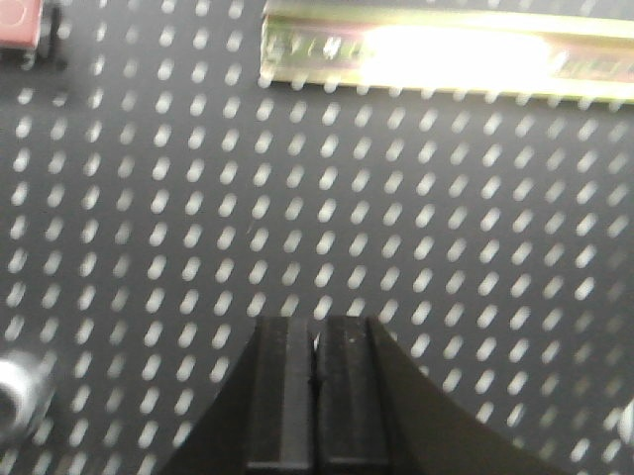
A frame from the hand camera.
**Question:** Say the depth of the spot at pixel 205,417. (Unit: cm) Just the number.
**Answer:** 7.7

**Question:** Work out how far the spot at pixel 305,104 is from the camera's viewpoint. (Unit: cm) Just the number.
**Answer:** 22.5

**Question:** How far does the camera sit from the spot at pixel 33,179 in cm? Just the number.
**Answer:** 22.4

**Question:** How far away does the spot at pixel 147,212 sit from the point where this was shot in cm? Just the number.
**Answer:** 22.6

